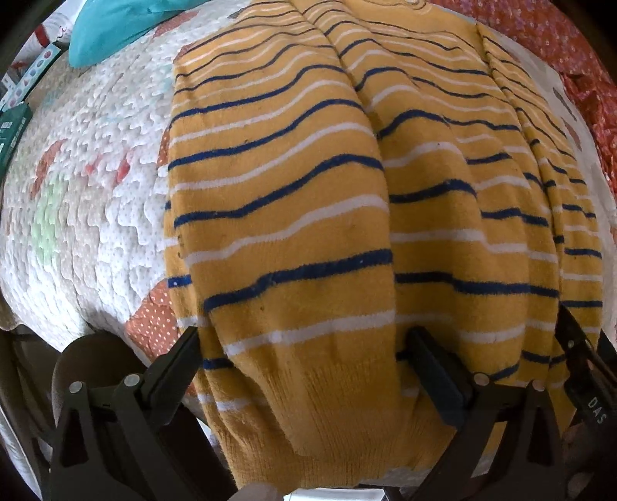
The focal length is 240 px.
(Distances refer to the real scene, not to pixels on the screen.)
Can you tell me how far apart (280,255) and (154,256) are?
85 mm

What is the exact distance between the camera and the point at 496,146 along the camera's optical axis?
0.335 ft

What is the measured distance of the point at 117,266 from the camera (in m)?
0.119

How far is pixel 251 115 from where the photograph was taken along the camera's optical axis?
0.375ft

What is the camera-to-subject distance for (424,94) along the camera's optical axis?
0.119 metres

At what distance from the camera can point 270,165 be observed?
10.4 cm

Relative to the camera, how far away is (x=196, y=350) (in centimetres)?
9.1

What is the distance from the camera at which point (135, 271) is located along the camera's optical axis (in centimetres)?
11.8

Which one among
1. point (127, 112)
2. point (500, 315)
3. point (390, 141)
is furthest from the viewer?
point (127, 112)

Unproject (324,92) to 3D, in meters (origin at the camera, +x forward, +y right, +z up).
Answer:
(0.102, 0.009, 0.088)

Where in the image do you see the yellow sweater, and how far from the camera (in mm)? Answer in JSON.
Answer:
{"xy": [293, 231], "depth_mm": 91}

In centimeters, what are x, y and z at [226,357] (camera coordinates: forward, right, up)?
(9.4, -3.6, -4.3)

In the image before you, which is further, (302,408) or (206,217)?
(206,217)

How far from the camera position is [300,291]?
0.085 meters

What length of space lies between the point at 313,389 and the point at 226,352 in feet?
0.128

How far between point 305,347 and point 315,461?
59mm

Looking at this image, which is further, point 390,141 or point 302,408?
point 390,141

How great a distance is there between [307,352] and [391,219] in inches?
2.67
